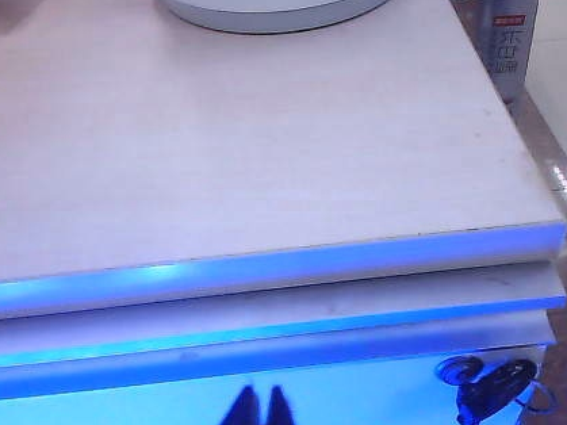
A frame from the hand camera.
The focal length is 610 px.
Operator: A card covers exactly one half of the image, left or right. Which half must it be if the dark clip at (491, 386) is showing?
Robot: Left.
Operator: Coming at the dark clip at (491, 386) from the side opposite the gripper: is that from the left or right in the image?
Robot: Right.
